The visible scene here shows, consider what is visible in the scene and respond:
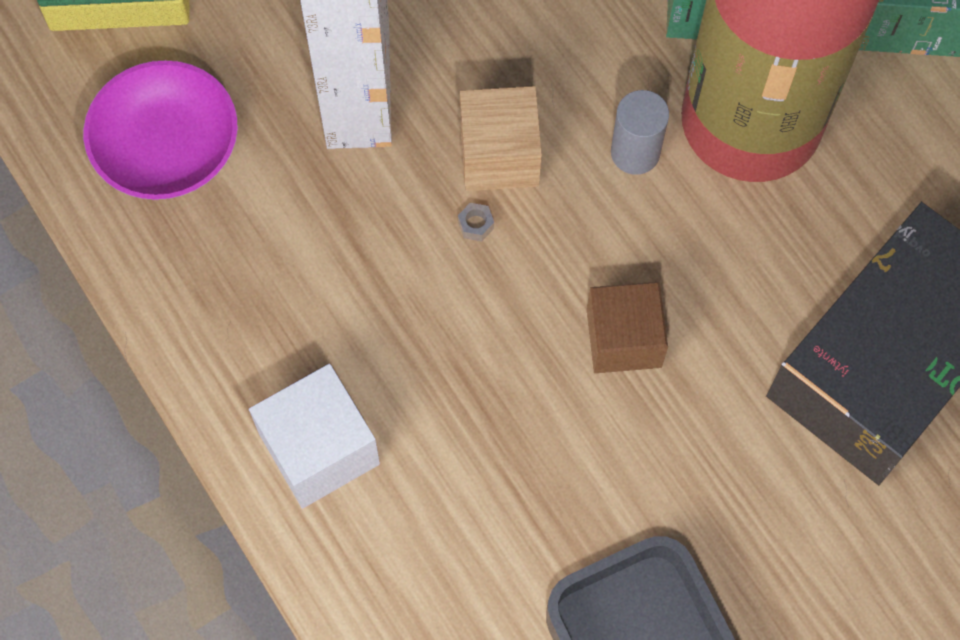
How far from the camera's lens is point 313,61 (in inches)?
39.08

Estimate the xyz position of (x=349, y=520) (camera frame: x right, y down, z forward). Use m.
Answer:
(-0.074, 0.114, 1.018)

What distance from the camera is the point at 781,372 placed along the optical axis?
0.998 m

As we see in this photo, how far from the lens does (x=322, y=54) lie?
38.80 inches

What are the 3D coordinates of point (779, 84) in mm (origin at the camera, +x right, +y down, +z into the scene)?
(162, -127, 972)

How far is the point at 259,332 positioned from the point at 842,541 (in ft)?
1.171

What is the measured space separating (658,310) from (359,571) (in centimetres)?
22.4

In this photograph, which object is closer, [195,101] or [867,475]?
[867,475]

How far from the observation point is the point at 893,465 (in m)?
0.986

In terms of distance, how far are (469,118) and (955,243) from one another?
28.7cm

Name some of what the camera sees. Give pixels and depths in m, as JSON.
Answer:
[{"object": "box", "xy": [882, 350], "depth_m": 0.990}, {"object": "block", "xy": [500, 138], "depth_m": 1.051}]

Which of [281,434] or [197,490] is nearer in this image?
[281,434]

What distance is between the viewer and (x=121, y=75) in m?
1.090

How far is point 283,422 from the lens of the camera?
98.5 cm

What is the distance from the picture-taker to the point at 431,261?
1.073 meters

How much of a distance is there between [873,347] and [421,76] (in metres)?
0.327

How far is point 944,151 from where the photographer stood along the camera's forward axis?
1.098 metres

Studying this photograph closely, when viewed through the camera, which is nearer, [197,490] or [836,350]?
[836,350]
